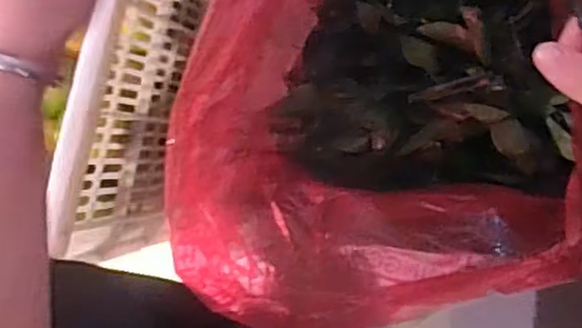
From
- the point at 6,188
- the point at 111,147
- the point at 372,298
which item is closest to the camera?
the point at 6,188

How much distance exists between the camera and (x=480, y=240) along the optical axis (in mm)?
472

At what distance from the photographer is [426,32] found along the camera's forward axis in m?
0.64

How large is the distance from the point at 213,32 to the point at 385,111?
9.37 inches

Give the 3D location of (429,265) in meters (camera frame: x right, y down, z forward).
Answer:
(0.094, 0.068, 0.458)

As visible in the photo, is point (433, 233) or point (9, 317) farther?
point (433, 233)

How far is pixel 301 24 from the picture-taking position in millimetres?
482

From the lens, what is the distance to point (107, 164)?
63.8 centimetres

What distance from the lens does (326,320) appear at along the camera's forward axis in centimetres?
44.1

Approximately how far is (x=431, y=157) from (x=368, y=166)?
61mm

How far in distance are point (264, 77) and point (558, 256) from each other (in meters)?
0.23

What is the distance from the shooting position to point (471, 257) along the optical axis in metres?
0.46

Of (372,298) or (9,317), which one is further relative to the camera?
(372,298)

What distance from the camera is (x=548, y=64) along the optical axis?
313mm

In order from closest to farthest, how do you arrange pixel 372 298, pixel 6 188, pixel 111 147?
pixel 6 188 < pixel 372 298 < pixel 111 147

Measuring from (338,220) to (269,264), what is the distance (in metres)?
0.06

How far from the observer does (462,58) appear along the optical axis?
2.108ft

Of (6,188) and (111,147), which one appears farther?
(111,147)

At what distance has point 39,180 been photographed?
350 millimetres

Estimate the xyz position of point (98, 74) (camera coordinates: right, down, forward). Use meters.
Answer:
(-0.138, -0.069, 0.545)

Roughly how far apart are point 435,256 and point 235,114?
6.52 inches

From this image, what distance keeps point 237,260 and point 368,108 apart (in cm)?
23.9

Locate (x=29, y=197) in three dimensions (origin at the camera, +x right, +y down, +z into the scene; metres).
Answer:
(-0.114, 0.013, 0.346)
